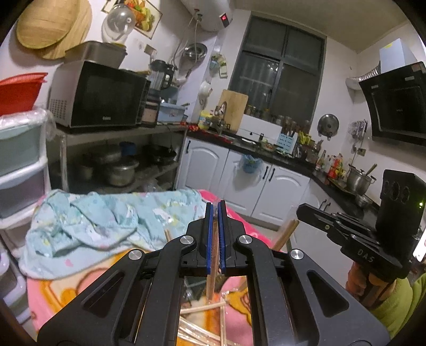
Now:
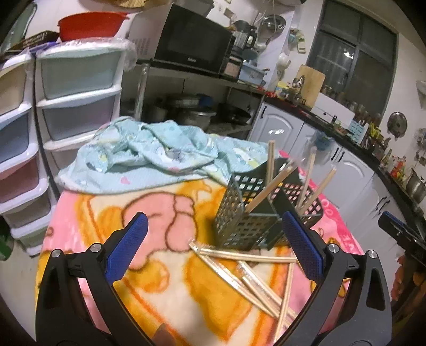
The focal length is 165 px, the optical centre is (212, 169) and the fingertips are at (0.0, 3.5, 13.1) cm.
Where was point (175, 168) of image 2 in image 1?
[104, 246]
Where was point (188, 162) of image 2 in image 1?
[114, 237]
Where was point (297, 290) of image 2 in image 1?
[233, 325]
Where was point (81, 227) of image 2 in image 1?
[53, 309]
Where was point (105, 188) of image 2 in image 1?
[56, 274]
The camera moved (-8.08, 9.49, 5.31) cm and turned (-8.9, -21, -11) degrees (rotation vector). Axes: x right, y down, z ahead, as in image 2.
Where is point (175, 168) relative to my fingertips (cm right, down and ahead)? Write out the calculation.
Match in image 1: (104, 246)
Lens distortion: too large to triangulate
Depth by eye ≈ 37.0 cm
Right of the camera = (x - centre x) × depth / focal length = (175 - 212) × 37.0 / 165 = -8.3 cm
Down from the camera = (y - centre y) × depth / focal length = (168 - 169) × 37.0 / 165 = -0.2 cm
From the fingertips = (right, down, depth) - fingertips = (-8.3, -0.2, 37.0) - (0.0, 3.5, 13.1) = (-8.3, -3.7, 23.9) cm
Between the fingers? no
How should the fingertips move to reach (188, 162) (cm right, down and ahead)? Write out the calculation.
Match in image 1: (114, 237)
Lens distortion: too large to triangulate
Depth by eye ≈ 38.9 cm
Right of the camera ≈ -5.7 cm
Down from the camera ≈ -1.8 cm
From the fingertips = (right, down, depth) - fingertips = (-5.7, -1.8, 38.9) - (0.0, 3.5, 13.1) = (-5.7, -5.3, 25.8) cm
Between the fingers? no
